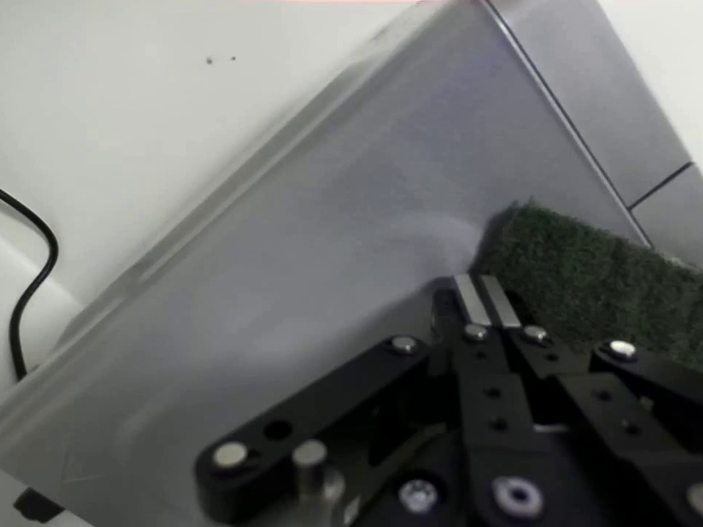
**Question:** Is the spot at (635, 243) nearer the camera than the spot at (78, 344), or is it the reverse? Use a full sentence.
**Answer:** Of the spot at (635, 243) and the spot at (78, 344), nearest the camera position is the spot at (635, 243).

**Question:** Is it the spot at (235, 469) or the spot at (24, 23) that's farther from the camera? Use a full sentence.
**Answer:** Of the spot at (235, 469) and the spot at (24, 23), the camera is farther from the spot at (24, 23).

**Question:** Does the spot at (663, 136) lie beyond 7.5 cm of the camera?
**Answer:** Yes

